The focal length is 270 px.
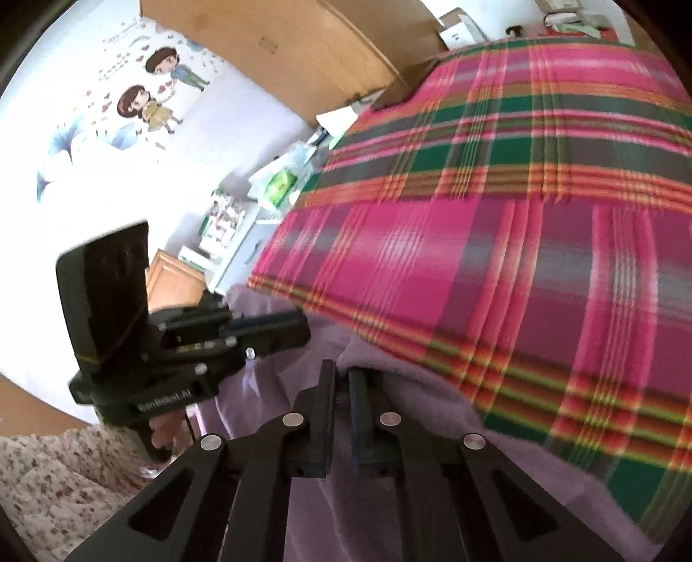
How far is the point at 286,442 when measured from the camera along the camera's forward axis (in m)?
0.069

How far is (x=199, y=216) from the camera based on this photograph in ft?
4.141

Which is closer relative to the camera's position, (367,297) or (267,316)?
(267,316)

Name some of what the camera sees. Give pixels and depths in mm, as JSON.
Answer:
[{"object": "purple garment", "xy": [441, 407], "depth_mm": 105}]

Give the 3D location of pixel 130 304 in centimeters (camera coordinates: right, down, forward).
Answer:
(-14.3, 0.5, 13.6)

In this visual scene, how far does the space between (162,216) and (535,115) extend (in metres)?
1.547

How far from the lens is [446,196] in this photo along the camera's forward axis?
181 mm

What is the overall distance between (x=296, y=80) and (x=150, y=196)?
0.955m

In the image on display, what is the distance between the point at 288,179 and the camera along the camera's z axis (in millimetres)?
803

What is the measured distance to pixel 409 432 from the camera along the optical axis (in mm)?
71

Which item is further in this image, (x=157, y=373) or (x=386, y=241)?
(x=386, y=241)

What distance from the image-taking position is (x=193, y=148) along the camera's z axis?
3.615 ft

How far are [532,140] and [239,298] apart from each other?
1.028ft

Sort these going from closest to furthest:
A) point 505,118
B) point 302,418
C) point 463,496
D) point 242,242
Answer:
point 463,496 < point 302,418 < point 505,118 < point 242,242

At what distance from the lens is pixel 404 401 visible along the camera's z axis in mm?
111

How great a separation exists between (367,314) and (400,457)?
129mm

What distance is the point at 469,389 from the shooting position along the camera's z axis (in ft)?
0.389

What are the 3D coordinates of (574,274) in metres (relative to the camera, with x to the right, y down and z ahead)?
(0.117, -0.012, 0.098)
